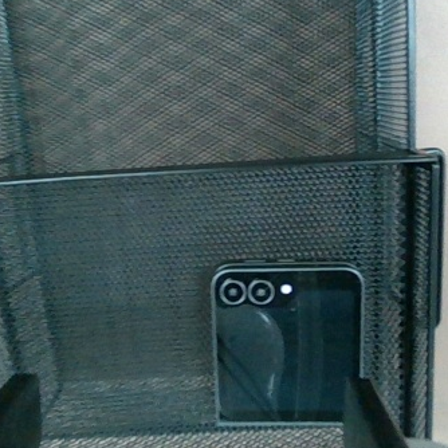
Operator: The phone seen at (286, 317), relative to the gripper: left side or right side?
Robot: Right
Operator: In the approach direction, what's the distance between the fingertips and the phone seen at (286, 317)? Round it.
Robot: About 0.08 m
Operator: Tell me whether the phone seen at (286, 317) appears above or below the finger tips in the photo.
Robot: Above
